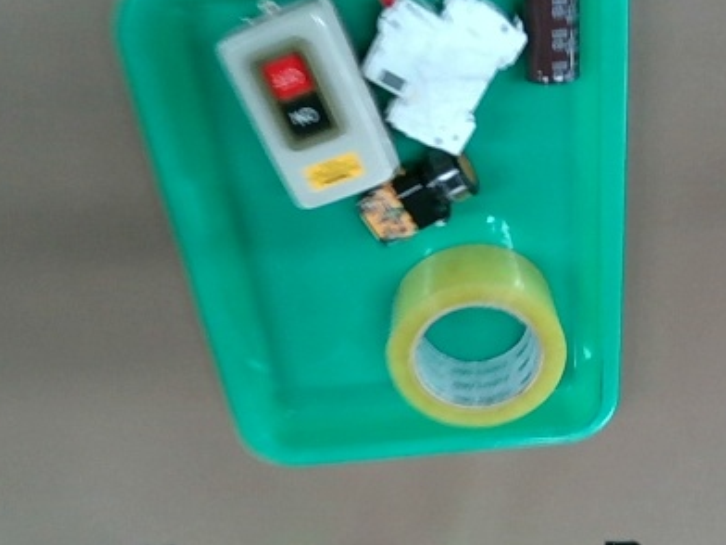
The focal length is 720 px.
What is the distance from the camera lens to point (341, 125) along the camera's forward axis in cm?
37.4

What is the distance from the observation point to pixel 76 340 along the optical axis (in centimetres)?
51.4

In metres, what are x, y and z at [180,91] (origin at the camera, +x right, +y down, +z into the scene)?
(-0.099, -0.099, 0.407)

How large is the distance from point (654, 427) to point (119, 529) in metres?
0.439

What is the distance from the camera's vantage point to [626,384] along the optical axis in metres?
0.503

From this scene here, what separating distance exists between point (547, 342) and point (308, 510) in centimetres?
26.7

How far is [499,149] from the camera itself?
0.420 meters

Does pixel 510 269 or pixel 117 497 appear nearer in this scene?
pixel 510 269

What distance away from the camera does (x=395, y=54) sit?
1.204 ft

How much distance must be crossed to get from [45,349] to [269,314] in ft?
0.527

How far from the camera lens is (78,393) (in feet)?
1.765

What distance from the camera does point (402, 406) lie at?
1.702 ft

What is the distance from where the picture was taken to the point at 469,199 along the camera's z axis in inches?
17.26

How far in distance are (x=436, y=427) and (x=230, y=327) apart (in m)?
0.160

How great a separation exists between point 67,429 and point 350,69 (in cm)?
35.9

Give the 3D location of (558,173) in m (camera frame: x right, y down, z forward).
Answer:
(0.118, -0.060, 0.425)

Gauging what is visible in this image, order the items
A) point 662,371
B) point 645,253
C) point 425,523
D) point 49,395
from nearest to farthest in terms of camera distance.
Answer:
point 645,253 < point 662,371 < point 49,395 < point 425,523

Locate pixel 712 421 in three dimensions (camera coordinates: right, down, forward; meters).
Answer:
(0.264, 0.113, 0.514)

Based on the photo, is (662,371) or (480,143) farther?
(662,371)

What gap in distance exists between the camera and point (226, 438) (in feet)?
1.808

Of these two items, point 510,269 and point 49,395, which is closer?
point 510,269

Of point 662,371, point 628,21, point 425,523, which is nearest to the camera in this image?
point 628,21

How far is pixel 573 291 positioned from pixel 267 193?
20.6 centimetres
